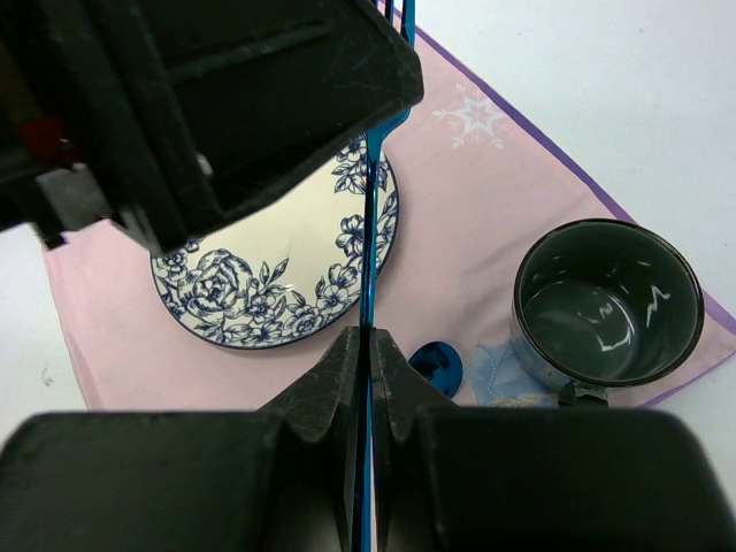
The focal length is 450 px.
### quick check: the spot at pixel column 397, row 238 or the spot at pixel column 280, row 75 closer to cam?
The nearer one is the spot at pixel column 280, row 75.

### Please verify whether the lens is less than 13 centimeters from the spot at pixel column 123, row 177.
Yes

### am i right that the spot at pixel column 392, row 361 is further from camera than the spot at pixel column 530, row 260
No

### How far is the spot at pixel column 530, row 260 from the spot at pixel column 397, row 238 (centimetres)?
I get 12.9 centimeters.

### please estimate depth for the spot at pixel column 676, row 138
(in centimetres)
The depth is 33.9 centimeters.

### How far is the spot at pixel column 123, row 177 to the spot at pixel column 280, row 75 (centimetres)?
roughly 4.1 centimeters

### The spot at pixel column 488, row 102 is how far from the camera (centimetres)?
Looks like 38.4 centimeters.

### What's the spatial distance between the spot at pixel column 676, row 138 and the spot at pixel column 488, row 102 (centimetres)?
approx 14.5 centimeters

